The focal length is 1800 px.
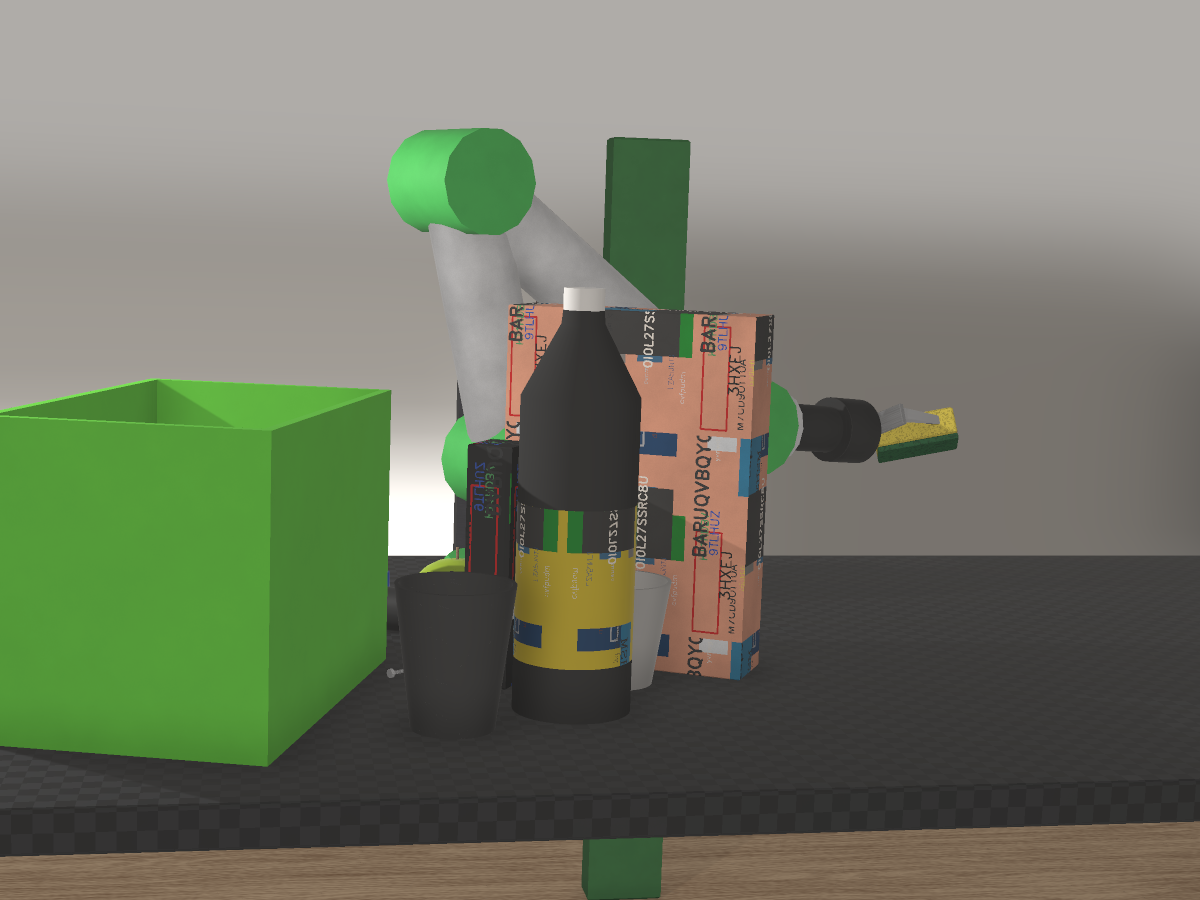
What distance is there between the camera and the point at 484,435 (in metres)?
1.69

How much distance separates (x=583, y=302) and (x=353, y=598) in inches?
11.33

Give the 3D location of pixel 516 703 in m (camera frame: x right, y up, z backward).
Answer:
(-0.061, -0.185, -1.318)

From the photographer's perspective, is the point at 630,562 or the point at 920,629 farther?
the point at 920,629

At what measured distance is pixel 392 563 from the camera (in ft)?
6.13

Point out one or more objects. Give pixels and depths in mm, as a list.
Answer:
- sponge (919, 438): 2017 mm

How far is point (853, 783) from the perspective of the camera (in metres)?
1.18

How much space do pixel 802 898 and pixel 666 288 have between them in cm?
119.0

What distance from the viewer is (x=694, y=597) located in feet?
4.72

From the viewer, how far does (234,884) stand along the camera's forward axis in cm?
340.5

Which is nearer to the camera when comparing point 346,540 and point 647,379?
point 346,540

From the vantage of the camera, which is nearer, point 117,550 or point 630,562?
point 117,550

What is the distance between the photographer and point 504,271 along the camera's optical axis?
5.439 feet

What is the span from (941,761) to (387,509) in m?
0.49

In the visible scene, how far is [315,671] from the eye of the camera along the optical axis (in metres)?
1.27

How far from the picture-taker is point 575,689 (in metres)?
1.29

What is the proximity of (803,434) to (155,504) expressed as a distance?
896 millimetres

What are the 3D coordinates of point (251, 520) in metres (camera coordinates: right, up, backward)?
(-0.223, -0.045, -1.153)
